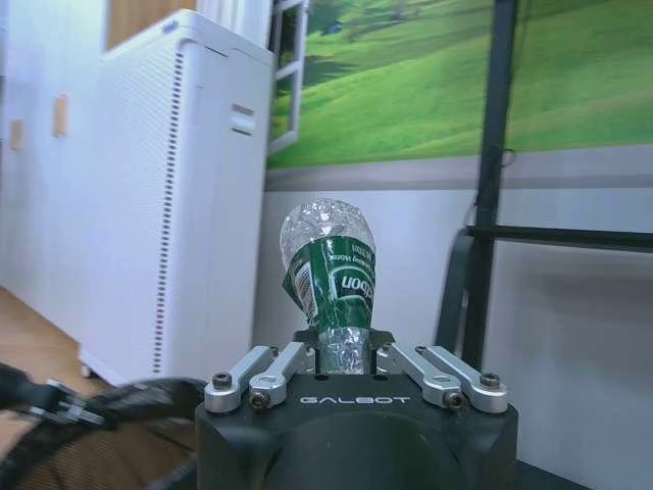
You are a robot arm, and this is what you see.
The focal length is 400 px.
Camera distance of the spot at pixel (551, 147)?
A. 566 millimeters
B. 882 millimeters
B. 882 millimeters

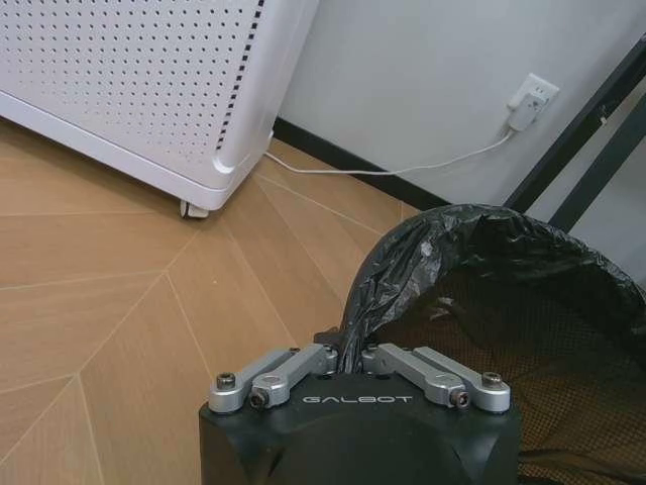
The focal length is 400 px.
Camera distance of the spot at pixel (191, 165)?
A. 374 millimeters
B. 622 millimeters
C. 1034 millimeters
B. 622 millimeters

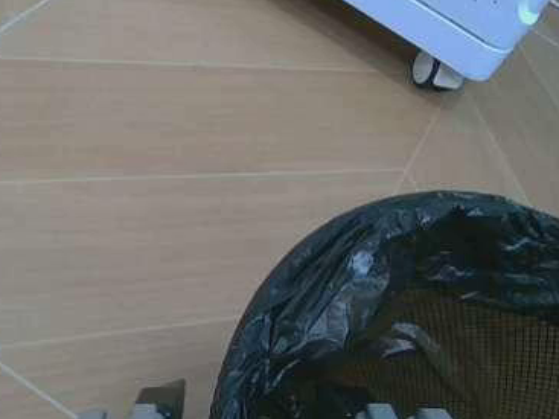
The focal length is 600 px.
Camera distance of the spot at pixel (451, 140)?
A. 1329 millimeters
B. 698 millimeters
B. 698 millimeters

